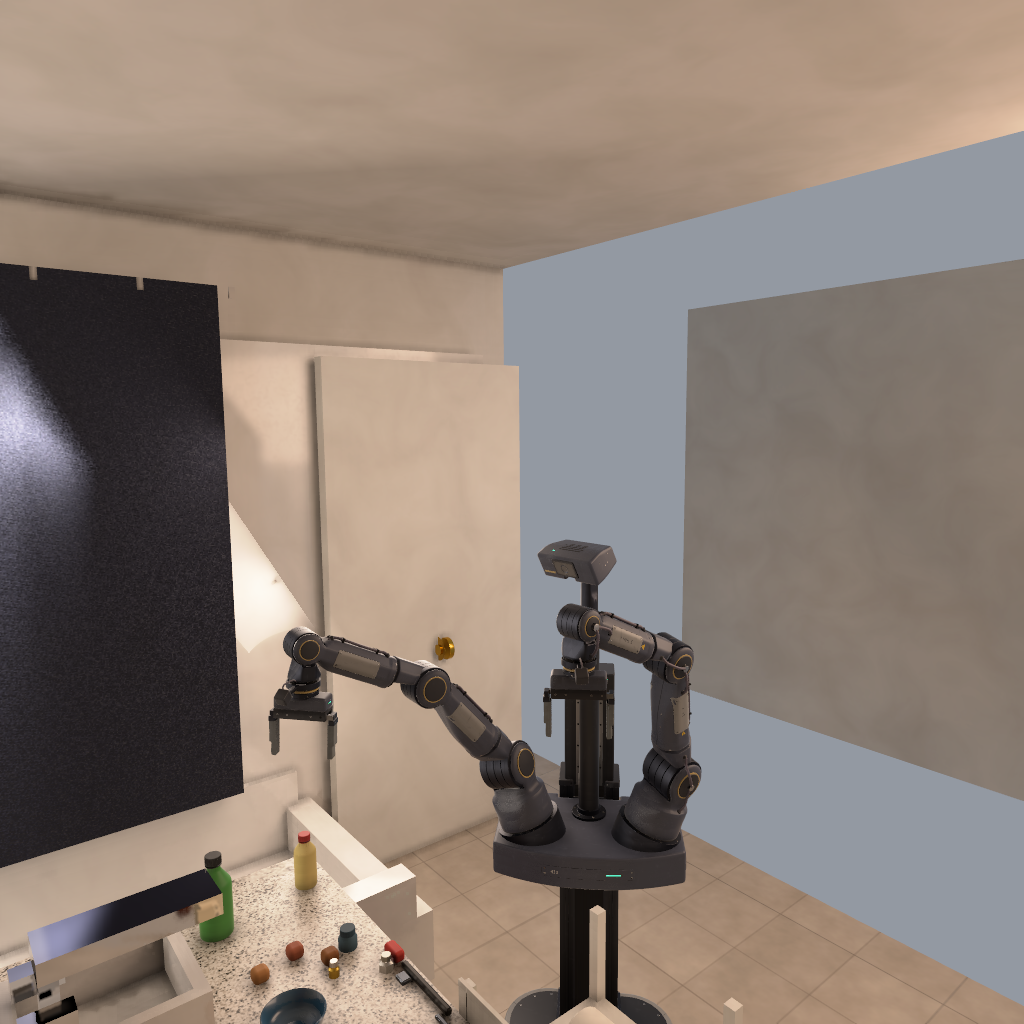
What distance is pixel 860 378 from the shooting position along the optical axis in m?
4.318

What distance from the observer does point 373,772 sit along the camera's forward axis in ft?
10.719

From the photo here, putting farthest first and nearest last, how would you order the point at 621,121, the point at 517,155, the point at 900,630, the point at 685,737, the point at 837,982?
1. the point at 900,630
2. the point at 837,982
3. the point at 517,155
4. the point at 621,121
5. the point at 685,737

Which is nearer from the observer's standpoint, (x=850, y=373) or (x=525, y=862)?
(x=525, y=862)

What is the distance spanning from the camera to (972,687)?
398.5 centimetres

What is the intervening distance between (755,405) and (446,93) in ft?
11.794

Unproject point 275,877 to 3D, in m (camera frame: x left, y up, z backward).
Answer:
(0.576, -0.890, -1.837)

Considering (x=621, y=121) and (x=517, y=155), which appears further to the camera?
(x=517, y=155)

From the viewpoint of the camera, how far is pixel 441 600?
341.1 centimetres

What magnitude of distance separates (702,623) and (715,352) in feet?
6.164

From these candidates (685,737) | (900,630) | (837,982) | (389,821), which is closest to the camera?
(685,737)

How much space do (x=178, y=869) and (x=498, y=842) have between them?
5.463 ft

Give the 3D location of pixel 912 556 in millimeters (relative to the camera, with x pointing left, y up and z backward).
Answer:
(-2214, -246, -4172)

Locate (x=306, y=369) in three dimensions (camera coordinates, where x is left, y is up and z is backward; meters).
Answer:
(0.818, 0.567, -3.005)

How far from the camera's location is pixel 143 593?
8.458 ft

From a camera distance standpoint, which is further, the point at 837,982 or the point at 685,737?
the point at 837,982

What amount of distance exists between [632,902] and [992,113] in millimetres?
2913

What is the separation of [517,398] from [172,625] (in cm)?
179.9

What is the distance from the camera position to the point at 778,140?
6.641 feet

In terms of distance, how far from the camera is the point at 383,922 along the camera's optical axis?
2.314 metres

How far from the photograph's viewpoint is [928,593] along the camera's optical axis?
412.1 centimetres

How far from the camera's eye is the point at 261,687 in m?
3.003

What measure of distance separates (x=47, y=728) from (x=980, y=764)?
4310 mm
